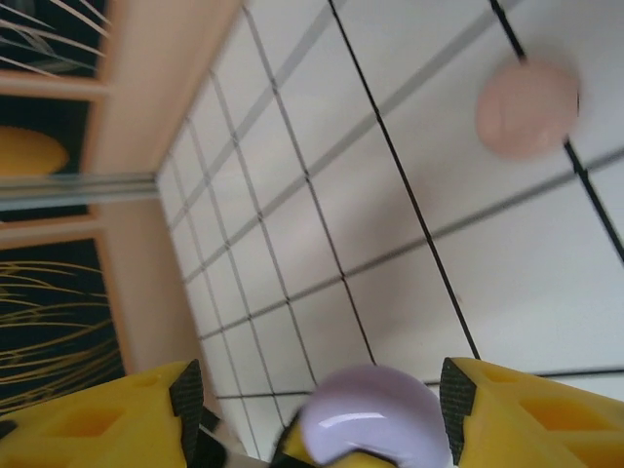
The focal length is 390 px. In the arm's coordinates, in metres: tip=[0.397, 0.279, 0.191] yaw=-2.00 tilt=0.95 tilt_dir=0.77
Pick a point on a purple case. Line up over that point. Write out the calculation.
Purple case: at (374, 414)
Going straight down, the gripper lands at: (587, 265)
Gap right in the picture ≈ -0.004 m
Gap up in the picture ≈ -0.022 m
Picture right, in the arm's axes = (cos(yaw), sin(yaw)) = (cos(-2.00), sin(-2.00)) = (-0.416, -0.909)
Picture up, in the arm's axes = (-sin(yaw), cos(yaw)) = (0.909, -0.416)
Move = gap right × picture right + gap up × picture up = -0.004 × (-0.416, -0.909) + (-0.022) × (0.909, -0.416) = (-0.018, 0.013) m
Goal = tip + move = (0.397, 0.279) + (-0.018, 0.013) = (0.379, 0.292) m
Distance to move = √((-0.018)² + 0.013²) = 0.022 m
Lined up before moving (within 0.02 m)? 0.022 ≥ 0.02, so no
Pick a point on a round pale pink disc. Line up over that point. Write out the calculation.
Round pale pink disc: at (526, 107)
Going straight down, the gripper lands at: (587, 265)
Gap right in the picture ≈ -0.025 m
Gap up in the picture ≈ 0.080 m
Picture right, in the arm's axes = (cos(yaw), sin(yaw)) = (cos(-2.00), sin(-2.00)) = (-0.416, -0.909)
Picture up, in the arm's axes = (-sin(yaw), cos(yaw)) = (0.909, -0.416)
Move = gap right × picture right + gap up × picture up = -0.025 × (-0.416, -0.909) + 0.080 × (0.909, -0.416) = (0.083, -0.011) m
Goal = tip + move = (0.397, 0.279) + (0.083, -0.011) = (0.480, 0.268) m
Distance to move = √(0.083² + (-0.011)²) = 0.084 m
Lined up before moving (within 0.02 m)? 0.084 ≥ 0.02, so no
